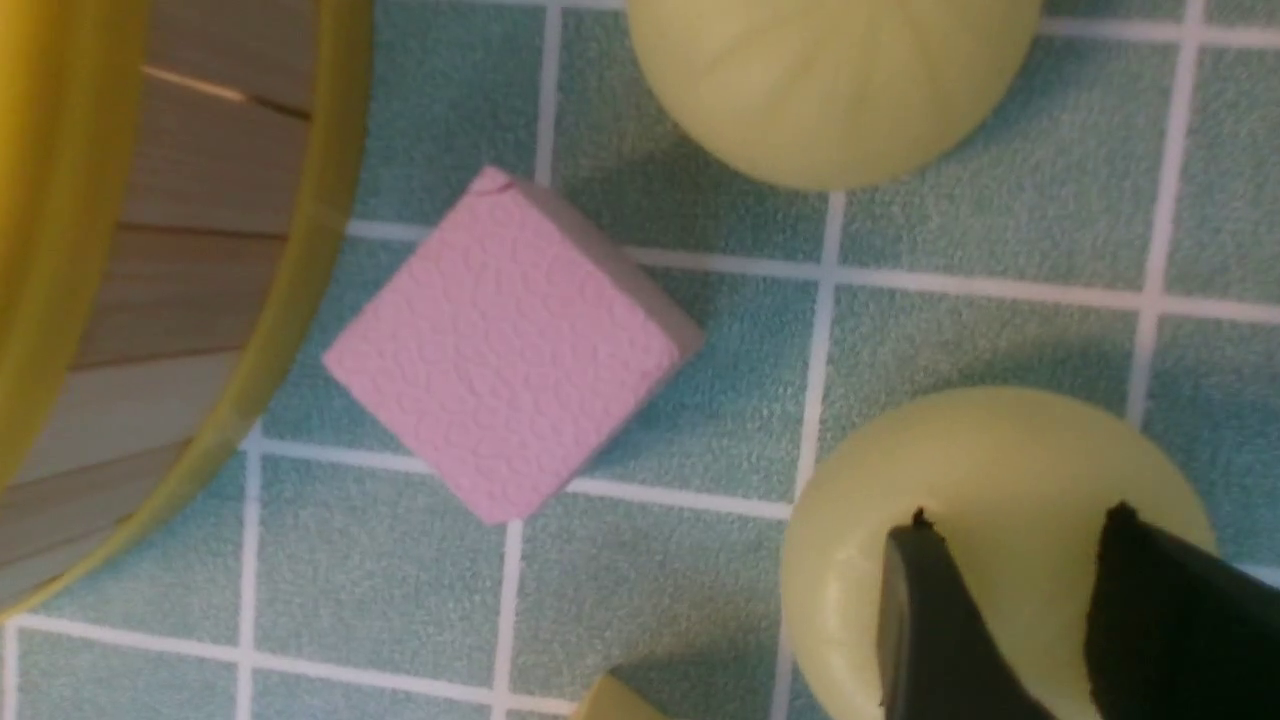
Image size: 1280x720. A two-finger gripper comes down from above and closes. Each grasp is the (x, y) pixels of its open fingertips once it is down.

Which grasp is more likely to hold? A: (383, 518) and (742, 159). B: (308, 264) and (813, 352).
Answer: A

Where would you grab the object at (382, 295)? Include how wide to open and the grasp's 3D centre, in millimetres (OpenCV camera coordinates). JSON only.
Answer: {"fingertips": [[436, 498], [667, 171]], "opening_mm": 66, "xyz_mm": [-18, -6, 148]}

